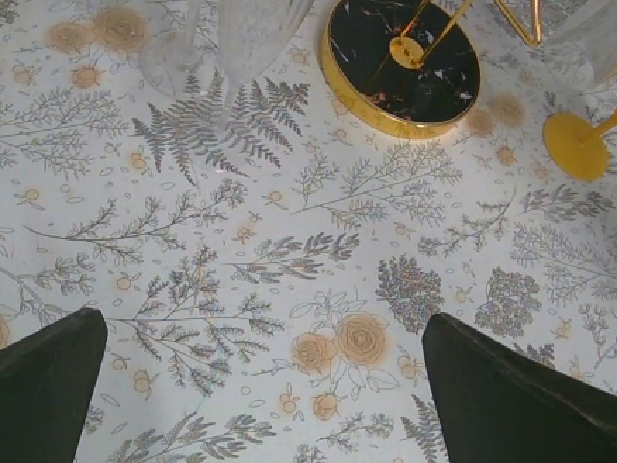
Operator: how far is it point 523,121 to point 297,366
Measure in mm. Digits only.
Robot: 340
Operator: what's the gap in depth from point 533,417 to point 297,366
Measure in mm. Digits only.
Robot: 294
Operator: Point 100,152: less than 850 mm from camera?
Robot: Yes
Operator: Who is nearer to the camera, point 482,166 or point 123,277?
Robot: point 123,277
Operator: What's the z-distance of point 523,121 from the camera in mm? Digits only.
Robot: 551
